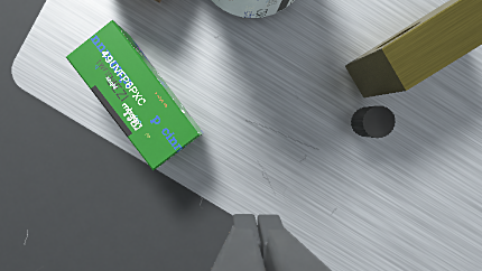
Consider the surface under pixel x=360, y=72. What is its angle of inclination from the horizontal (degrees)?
90
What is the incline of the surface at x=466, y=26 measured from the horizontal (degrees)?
0
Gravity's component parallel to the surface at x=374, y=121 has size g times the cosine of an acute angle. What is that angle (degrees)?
90
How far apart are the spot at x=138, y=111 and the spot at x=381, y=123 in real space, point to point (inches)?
5.0
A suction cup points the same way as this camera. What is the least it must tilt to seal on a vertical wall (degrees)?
87
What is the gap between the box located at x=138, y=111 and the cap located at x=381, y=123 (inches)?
3.4
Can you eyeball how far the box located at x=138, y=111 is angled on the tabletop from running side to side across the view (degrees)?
53
